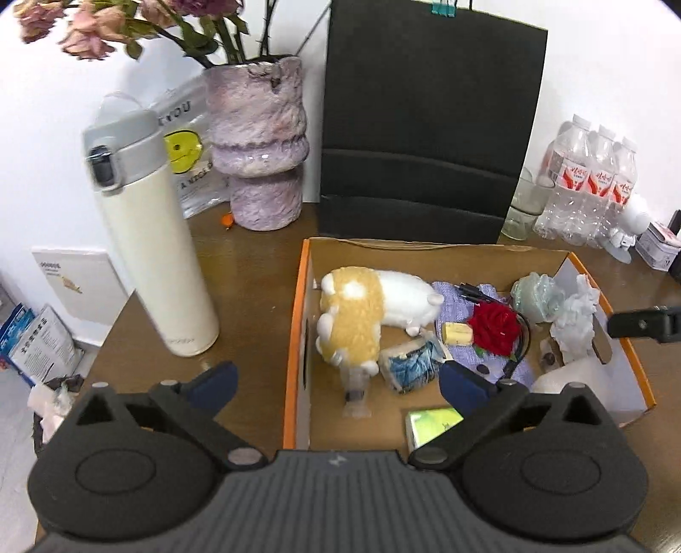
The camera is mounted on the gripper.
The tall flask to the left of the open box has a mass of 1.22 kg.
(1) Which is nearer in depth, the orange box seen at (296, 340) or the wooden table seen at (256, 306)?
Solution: the orange box
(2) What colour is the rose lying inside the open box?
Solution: Red
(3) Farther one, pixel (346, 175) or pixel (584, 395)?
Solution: pixel (346, 175)
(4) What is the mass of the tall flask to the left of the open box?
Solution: The tall flask has a mass of 1.22 kg.
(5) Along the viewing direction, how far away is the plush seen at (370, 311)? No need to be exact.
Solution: 27 cm
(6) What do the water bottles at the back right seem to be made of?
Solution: Clear plastic
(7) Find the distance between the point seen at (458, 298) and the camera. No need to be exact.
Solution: 34 cm
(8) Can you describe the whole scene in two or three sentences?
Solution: An open box sits on a brown table, holding a plush animal, a folded cloth, an artificial-looking rose and several small packets. A tall flask and a vase of flowers stand to its left, with water bottles and a drinking glass behind it to the right. Two dark gripper fingers reach in from the bottom of the view.
